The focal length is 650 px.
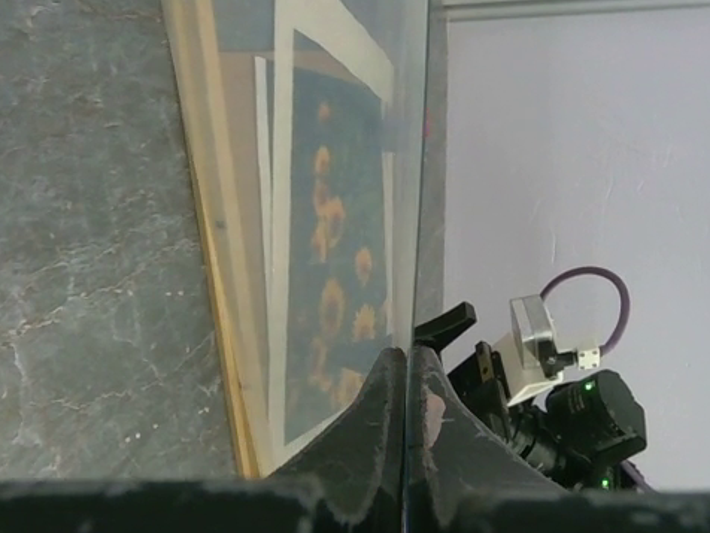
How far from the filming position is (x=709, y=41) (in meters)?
0.876

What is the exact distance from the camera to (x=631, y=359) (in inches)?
37.10

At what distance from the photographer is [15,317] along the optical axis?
263 mm

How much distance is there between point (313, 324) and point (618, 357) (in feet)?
1.993

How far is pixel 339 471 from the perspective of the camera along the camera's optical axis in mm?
78

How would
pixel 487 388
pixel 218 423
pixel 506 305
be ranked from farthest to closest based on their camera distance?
pixel 506 305 > pixel 487 388 > pixel 218 423

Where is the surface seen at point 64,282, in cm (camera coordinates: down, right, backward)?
(0.7, -12.3, -28.6)

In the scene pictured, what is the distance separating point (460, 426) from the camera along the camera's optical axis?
0.092m

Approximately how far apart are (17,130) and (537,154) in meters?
0.825

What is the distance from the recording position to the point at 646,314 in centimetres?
92.9

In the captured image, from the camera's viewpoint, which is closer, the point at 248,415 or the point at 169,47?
the point at 169,47

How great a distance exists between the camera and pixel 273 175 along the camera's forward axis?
0.460m

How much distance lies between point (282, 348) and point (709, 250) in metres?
0.711

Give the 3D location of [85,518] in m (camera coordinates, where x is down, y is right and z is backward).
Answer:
(0.013, -0.014, -0.034)

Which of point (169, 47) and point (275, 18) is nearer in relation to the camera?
point (169, 47)

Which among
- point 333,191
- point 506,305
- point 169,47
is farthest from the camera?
point 506,305

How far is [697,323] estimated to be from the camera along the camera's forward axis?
908 mm

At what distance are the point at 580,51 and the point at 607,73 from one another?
5.2 cm

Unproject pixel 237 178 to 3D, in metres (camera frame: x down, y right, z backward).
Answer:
(-0.053, -0.070, -0.401)

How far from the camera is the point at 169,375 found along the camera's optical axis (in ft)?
1.161

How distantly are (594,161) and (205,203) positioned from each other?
2.389 ft

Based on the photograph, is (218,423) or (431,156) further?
(431,156)

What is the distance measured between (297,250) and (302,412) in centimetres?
12.7
